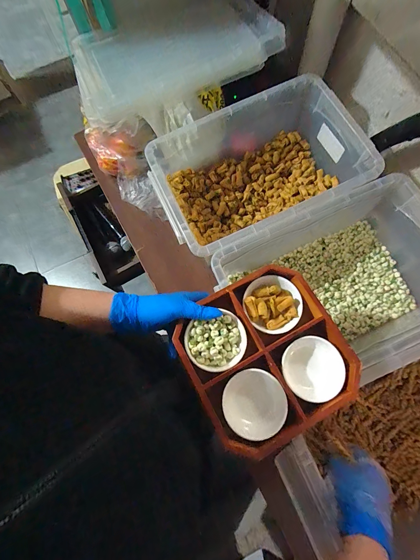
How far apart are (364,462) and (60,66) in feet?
9.31

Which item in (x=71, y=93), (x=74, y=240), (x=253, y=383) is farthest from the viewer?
(x=71, y=93)

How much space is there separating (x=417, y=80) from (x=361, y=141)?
9.77 inches

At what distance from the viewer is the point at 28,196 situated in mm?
1702

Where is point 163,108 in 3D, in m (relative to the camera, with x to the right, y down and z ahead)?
(-0.103, -0.380, 0.589)

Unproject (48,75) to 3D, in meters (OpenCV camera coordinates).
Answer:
(-1.269, -1.604, 2.097)

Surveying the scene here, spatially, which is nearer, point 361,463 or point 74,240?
point 361,463

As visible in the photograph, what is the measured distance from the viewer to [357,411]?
479 mm

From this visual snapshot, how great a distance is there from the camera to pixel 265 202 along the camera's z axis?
0.65 meters

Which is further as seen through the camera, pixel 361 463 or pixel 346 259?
pixel 346 259

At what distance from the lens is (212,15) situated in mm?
779

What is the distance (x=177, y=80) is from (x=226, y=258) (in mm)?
403

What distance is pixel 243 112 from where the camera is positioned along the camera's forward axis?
1.867 feet

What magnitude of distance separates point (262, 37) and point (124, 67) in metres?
0.42

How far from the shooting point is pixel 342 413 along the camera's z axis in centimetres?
47.7

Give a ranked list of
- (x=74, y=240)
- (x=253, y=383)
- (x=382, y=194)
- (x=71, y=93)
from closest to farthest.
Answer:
(x=253, y=383) → (x=382, y=194) → (x=74, y=240) → (x=71, y=93)

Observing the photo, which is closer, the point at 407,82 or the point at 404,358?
the point at 404,358

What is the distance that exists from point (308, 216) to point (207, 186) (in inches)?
10.16

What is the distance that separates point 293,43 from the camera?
90.4 centimetres

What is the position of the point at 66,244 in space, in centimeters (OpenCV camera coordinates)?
(-88.7, -21.8, 165.4)

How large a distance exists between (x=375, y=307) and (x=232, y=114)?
501 millimetres

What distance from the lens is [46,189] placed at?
1687 mm

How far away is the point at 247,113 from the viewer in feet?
1.90
